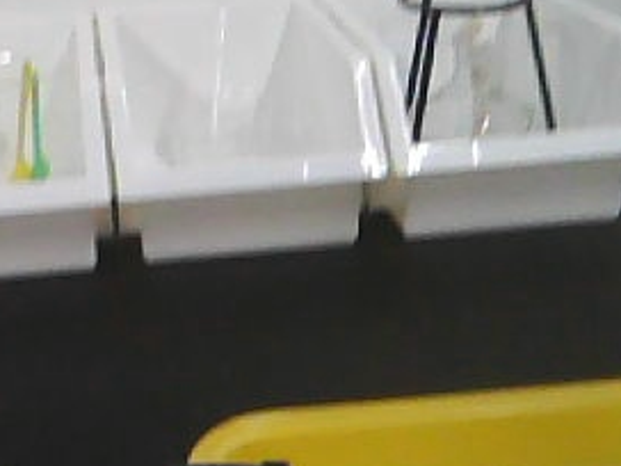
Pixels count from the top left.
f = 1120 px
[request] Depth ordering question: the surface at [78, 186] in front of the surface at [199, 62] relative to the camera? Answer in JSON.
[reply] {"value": true}
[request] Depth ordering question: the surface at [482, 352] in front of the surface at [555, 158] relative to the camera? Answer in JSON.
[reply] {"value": true}
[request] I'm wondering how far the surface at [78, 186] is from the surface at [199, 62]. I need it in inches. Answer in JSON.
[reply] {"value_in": 9.3}
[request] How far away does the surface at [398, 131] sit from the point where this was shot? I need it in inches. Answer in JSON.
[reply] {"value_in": 26.2}
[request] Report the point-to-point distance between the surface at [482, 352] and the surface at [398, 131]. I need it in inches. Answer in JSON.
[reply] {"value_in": 5.9}
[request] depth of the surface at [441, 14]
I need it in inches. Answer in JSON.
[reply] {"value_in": 28.2}
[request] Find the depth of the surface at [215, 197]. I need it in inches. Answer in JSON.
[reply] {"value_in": 25.5}
